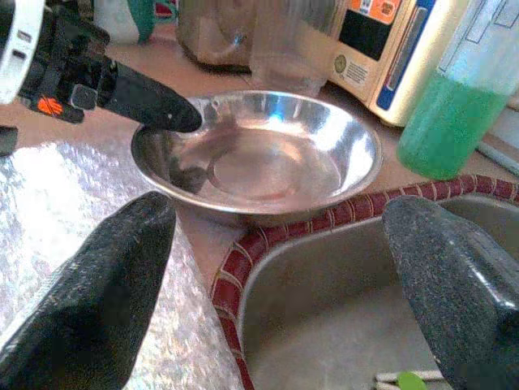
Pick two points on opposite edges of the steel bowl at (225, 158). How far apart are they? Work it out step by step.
Physical size ≈ 15.5 cm
Edge pixels: (134, 158), (381, 158)
Apparent size = 381 − 134 = 247 px
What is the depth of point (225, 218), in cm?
18.5
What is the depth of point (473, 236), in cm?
7.0
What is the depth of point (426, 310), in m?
0.076
